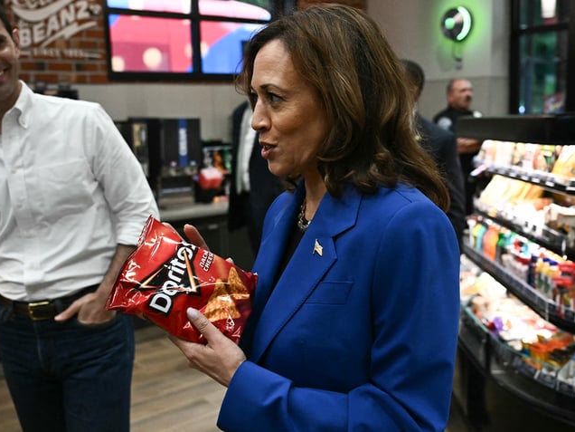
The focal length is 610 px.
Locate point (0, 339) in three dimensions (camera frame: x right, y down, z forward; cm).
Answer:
(-90, 39, 191)

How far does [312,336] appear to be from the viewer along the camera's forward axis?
43.2 inches

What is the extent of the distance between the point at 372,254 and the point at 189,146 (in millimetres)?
4358

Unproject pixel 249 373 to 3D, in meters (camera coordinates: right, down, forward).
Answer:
(-0.07, 0.28, 1.10)

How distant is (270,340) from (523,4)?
7.31 metres

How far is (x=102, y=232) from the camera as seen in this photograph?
6.24ft

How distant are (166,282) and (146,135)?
4.01 metres

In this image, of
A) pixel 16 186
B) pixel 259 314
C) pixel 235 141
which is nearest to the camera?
pixel 259 314

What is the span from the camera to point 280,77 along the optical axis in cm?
113

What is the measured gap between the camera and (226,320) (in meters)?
1.18

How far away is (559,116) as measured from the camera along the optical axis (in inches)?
97.0

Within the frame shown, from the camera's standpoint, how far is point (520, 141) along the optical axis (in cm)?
279

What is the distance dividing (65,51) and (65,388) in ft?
13.3

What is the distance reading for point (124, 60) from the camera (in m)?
5.60

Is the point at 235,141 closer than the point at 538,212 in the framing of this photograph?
No

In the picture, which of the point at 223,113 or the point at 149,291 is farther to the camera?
the point at 223,113

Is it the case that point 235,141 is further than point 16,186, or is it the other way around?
point 235,141

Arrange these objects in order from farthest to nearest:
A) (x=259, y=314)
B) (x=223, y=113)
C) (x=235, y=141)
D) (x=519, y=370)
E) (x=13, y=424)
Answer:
1. (x=223, y=113)
2. (x=235, y=141)
3. (x=13, y=424)
4. (x=519, y=370)
5. (x=259, y=314)

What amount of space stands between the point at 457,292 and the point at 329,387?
0.28 m

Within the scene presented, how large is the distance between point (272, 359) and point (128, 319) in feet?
3.01

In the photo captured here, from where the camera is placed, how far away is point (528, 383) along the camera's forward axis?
9.12ft

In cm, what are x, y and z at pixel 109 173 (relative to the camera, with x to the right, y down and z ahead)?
(-55, -13, 189)

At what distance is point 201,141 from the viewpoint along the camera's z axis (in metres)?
5.45
